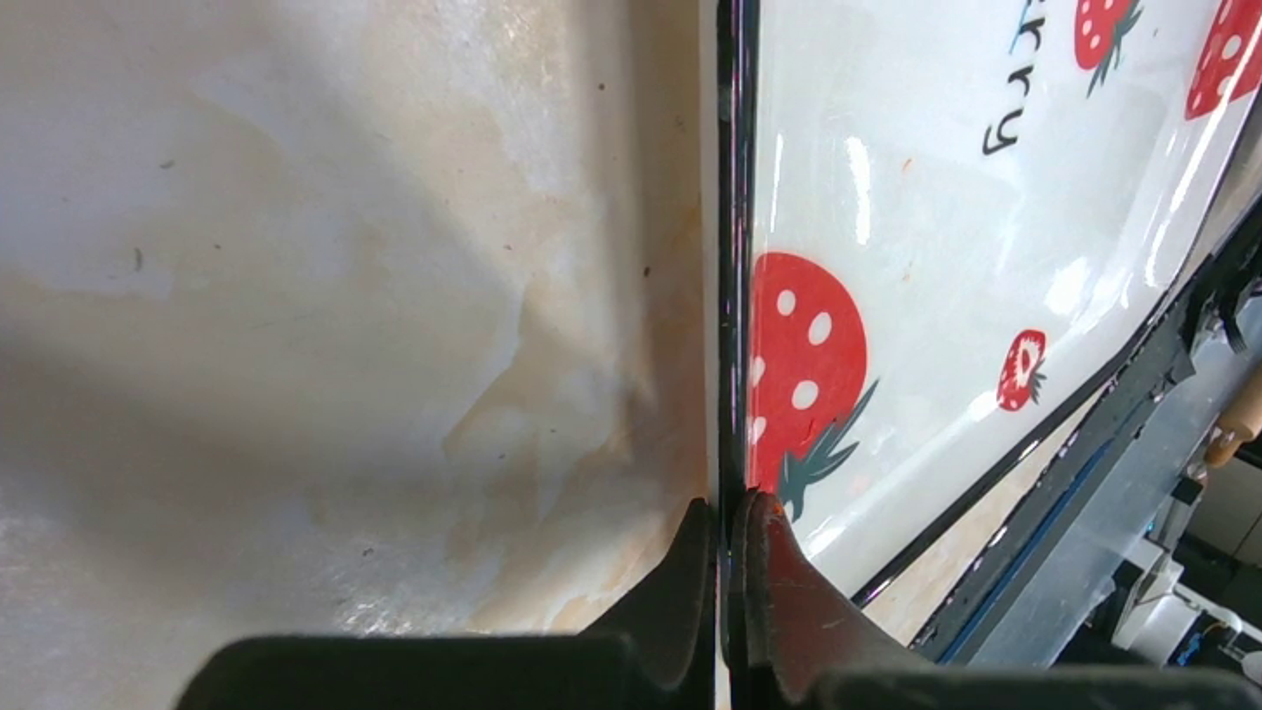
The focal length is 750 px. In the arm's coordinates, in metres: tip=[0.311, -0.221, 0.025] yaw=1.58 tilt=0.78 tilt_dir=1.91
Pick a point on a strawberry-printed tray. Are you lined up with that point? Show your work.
Strawberry-printed tray: at (999, 134)
Where the gripper would land if lowered straight down: (691, 478)
Error right in the image ≈ 0.093 m
Error up in the image ≈ 0.054 m
Image right, in the arm's axes = (cos(yaw), sin(yaw)) = (cos(1.58), sin(1.58)) = (-0.009, 1.000)
Image up, in the arm's axes = (-sin(yaw), cos(yaw)) = (-1.000, -0.009)
Move = error right · image right + error up · image up = 0.093 · (-0.009, 1.000) + 0.054 · (-1.000, -0.009) = (-0.055, 0.093) m
New position = tip + move = (0.311, -0.221) + (-0.055, 0.093) = (0.256, -0.128) m
Distance to move = √((-0.055)² + 0.093²) = 0.108 m
Lined up (within 0.02 m)? 0.108 ≥ 0.02, so no
